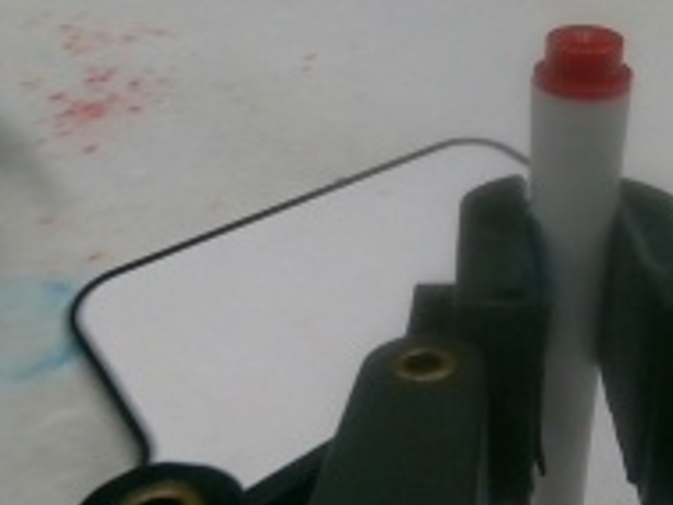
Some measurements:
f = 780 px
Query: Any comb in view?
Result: No.
Query: which is deeper the spot at x=72, y=8 or the spot at x=393, y=392
Tell me briefly.
Result: My answer is the spot at x=72, y=8.
Query: Can the camera see the marker right now?
Result: Yes.
